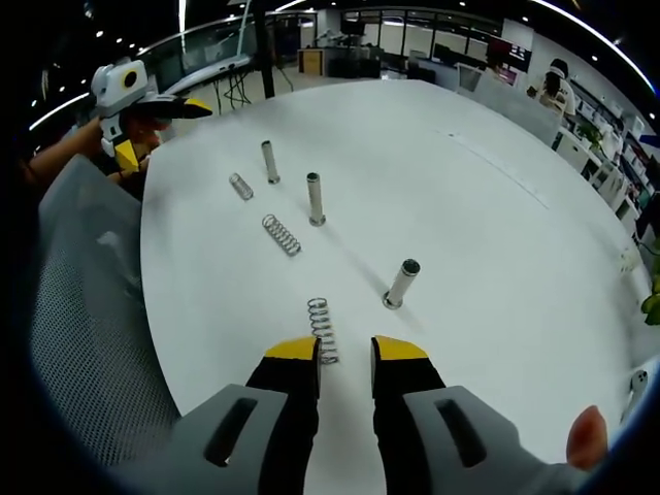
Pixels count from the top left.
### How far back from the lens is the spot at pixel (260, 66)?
50.0 centimetres

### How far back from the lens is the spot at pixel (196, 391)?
12.0 centimetres

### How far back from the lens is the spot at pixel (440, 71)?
274.9 centimetres

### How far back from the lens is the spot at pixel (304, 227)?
22.2 centimetres

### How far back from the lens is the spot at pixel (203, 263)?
19.4 centimetres

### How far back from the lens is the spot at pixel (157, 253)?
20.2 centimetres

